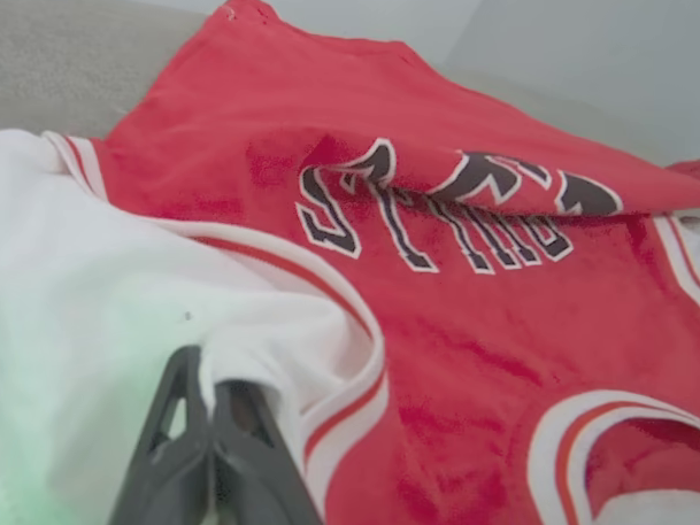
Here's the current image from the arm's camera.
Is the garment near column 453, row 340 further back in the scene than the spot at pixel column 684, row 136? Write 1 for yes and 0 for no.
0
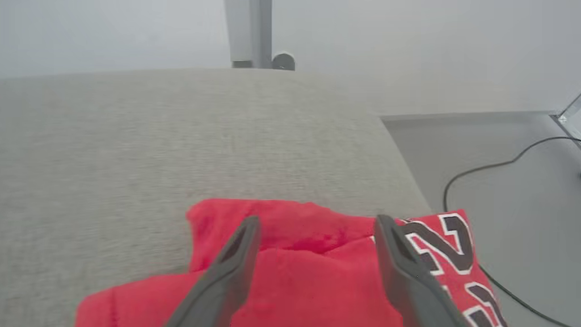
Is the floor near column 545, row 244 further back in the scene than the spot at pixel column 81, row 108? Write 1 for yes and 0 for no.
1
